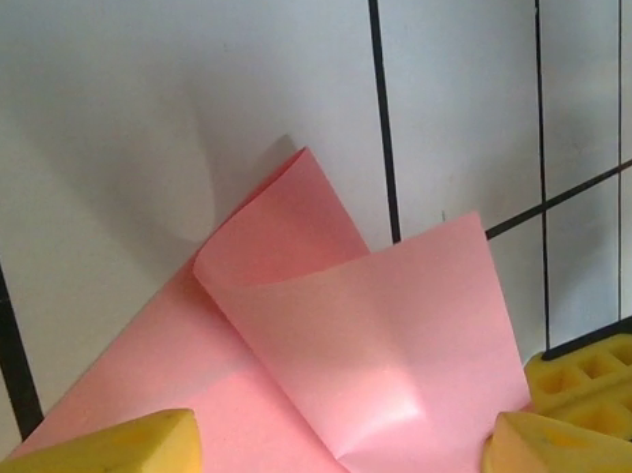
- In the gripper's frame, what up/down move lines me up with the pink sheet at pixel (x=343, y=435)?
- Down by 2.9 cm
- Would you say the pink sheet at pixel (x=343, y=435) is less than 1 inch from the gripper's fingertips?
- No
